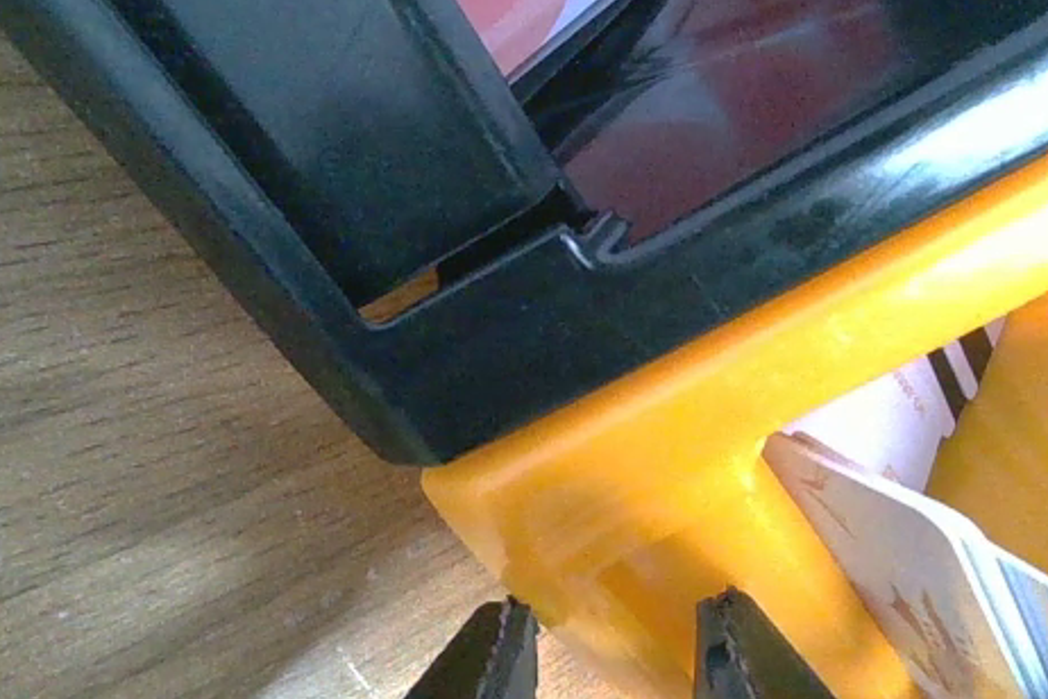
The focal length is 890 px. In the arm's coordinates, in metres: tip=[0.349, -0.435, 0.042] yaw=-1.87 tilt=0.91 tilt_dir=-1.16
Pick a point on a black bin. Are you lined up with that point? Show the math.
Black bin: pixel (225, 55)
Where the gripper would land if it went straight down: (614, 655)
Gap right in the image ≈ -0.046 m
Gap up in the image ≈ 0.051 m
Image right, in the arm's axes = (cos(yaw), sin(yaw)) = (cos(-1.87), sin(-1.87)) = (-0.295, -0.956)
Image up, in the arm's axes = (-sin(yaw), cos(yaw)) = (0.956, -0.295)
Move = gap right × image right + gap up × image up = -0.046 × (-0.295, -0.956) + 0.051 × (0.956, -0.295) = (0.062, 0.029) m
Target = tip + move = (0.349, -0.435) + (0.062, 0.029) = (0.411, -0.406) m
Length of the move = √(0.062² + 0.029²) = 0.068 m
Lined up (within 0.02 m)? 0.068 ≥ 0.02, so no
